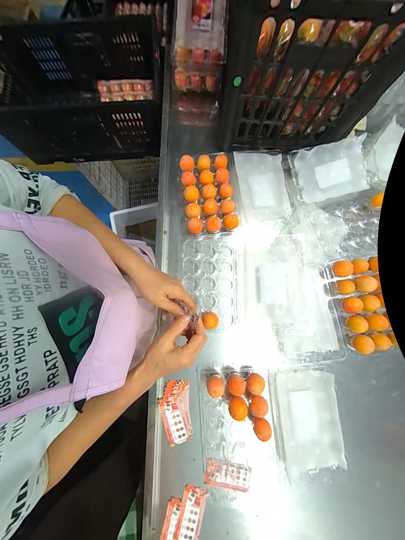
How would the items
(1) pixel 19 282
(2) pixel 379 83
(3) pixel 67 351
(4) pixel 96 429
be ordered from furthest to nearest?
(2) pixel 379 83 → (4) pixel 96 429 → (3) pixel 67 351 → (1) pixel 19 282

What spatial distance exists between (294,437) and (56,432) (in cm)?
45.0

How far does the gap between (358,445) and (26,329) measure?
0.657 metres

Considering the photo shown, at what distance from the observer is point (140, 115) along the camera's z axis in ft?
1.999

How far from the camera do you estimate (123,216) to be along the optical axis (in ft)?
3.858

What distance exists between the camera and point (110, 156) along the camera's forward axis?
746 mm

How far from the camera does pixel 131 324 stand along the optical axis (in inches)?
9.72

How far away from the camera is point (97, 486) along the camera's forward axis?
17.18 inches

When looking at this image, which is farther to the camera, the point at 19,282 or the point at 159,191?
the point at 159,191

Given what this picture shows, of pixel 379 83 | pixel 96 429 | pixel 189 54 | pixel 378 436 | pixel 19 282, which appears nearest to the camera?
pixel 19 282

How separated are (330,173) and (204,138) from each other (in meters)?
0.371

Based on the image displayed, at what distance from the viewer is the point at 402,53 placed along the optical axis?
12.25 inches

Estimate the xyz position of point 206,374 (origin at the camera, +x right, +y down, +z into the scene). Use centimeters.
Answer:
(0.9, 23.8, 39.6)

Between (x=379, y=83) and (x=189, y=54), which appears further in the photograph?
(x=189, y=54)

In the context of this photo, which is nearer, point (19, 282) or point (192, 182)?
point (19, 282)

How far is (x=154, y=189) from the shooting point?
1392mm

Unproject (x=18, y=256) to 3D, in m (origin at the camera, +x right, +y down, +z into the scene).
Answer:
(-0.171, -0.013, 0.162)

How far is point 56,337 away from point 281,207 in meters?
0.532

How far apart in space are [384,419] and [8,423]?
0.666 meters

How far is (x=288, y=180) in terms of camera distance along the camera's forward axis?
52.6 cm

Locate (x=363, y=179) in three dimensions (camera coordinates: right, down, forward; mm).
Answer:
(454, -254, 490)

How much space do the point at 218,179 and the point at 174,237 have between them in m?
0.196

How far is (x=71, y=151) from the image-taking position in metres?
0.701
